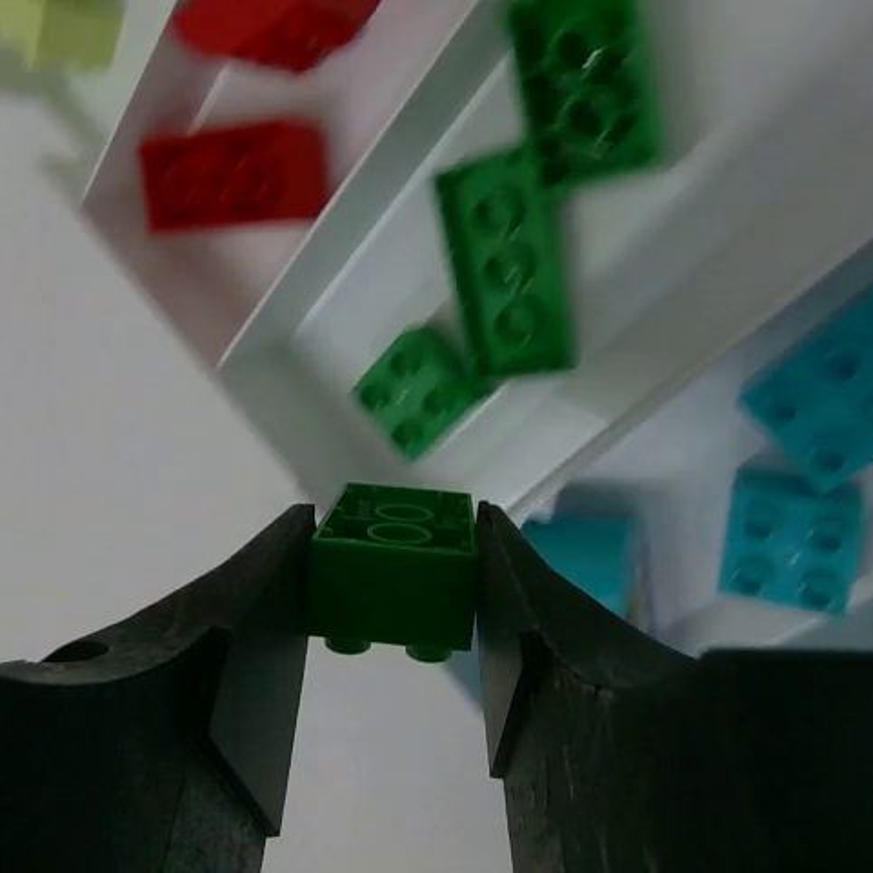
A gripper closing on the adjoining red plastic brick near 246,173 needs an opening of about 3.0 cm.
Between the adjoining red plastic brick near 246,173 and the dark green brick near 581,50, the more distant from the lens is the adjoining red plastic brick.
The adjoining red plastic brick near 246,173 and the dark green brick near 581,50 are 11.1 cm apart.
